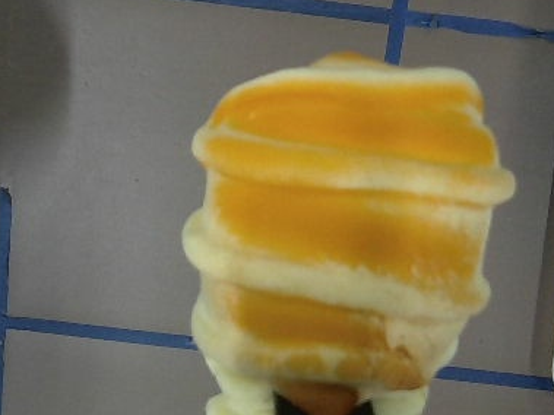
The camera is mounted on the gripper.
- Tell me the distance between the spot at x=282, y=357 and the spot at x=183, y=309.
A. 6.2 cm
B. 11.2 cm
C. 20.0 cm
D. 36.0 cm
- D. 36.0 cm
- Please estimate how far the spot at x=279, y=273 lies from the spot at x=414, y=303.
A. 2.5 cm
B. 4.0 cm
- A. 2.5 cm
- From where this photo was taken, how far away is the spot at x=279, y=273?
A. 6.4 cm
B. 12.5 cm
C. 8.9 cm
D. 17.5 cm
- B. 12.5 cm
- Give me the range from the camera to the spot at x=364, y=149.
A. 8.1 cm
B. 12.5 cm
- B. 12.5 cm
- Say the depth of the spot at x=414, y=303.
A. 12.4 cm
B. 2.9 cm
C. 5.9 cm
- A. 12.4 cm
